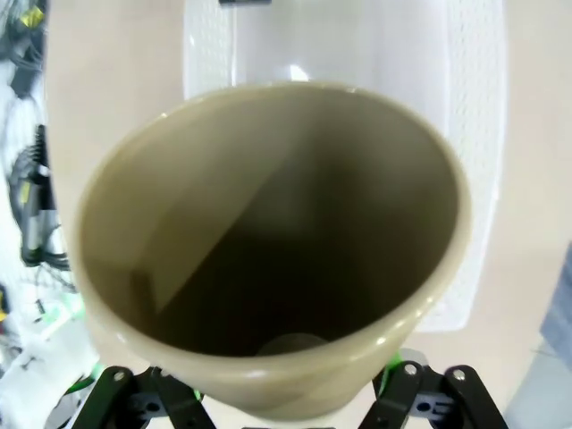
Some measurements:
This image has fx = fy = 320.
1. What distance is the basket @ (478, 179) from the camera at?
26.0 cm
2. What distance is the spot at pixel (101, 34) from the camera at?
24.1 cm
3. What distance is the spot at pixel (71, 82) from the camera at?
26.0 cm
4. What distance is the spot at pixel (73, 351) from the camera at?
49.8 cm
